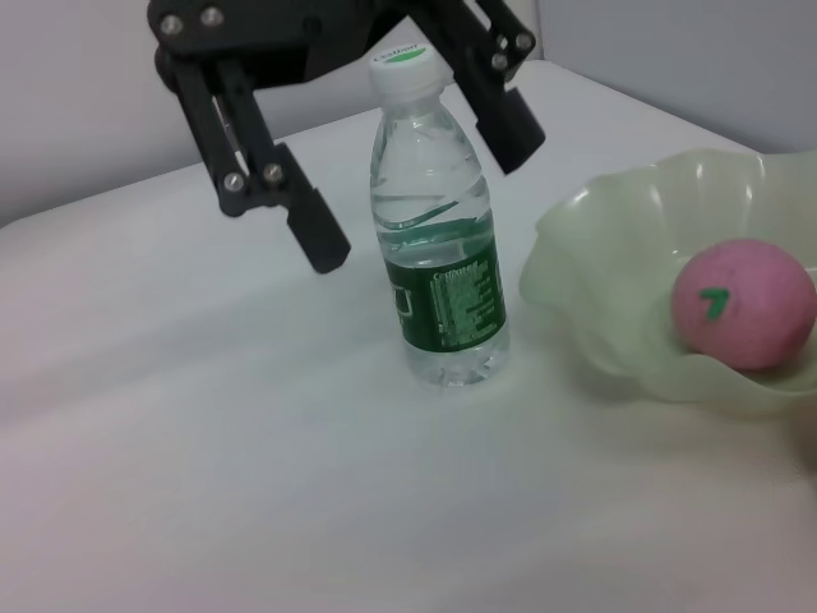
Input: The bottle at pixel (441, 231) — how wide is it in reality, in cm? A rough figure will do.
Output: Maybe 6 centimetres.
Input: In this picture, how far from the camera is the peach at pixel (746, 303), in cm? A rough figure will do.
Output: Close to 36 centimetres.
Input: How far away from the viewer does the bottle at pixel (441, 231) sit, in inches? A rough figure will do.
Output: 15 inches or so.
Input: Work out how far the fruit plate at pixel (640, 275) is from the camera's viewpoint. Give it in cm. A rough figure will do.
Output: Approximately 46 centimetres.
